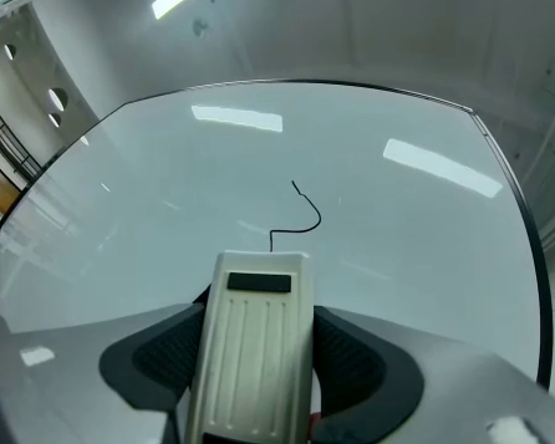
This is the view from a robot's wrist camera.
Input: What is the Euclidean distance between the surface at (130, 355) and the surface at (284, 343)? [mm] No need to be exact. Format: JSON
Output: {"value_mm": 59}
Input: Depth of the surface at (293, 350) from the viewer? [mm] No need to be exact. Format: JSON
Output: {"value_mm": 72}
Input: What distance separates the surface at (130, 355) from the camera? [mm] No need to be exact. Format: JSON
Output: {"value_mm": 43}
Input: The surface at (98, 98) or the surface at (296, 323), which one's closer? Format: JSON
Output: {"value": "surface at (296, 323)"}
